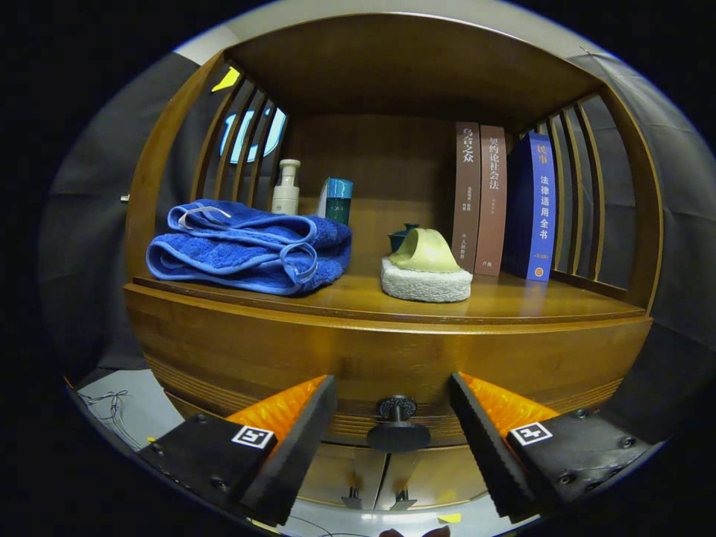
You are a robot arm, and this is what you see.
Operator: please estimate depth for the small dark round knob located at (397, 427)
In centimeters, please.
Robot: roughly 9.9 cm
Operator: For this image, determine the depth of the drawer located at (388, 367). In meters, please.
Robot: roughly 0.130 m
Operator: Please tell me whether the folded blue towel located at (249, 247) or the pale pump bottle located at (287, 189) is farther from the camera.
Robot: the pale pump bottle
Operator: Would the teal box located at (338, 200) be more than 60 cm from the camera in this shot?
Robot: no
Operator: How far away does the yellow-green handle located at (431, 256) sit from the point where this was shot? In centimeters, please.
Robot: roughly 18.6 cm
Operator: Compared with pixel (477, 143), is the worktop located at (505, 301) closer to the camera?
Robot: yes
